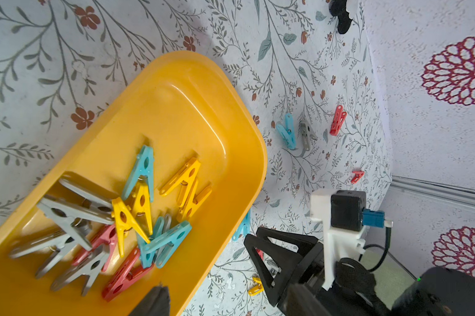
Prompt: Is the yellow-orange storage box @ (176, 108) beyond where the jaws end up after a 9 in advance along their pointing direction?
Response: No

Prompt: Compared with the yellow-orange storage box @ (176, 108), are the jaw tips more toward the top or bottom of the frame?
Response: Bottom

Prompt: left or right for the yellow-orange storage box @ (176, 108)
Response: Left

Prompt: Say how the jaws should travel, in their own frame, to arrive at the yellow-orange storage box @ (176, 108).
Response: Left: 2.4 in, up: 2.0 in, forward: 6.6 in

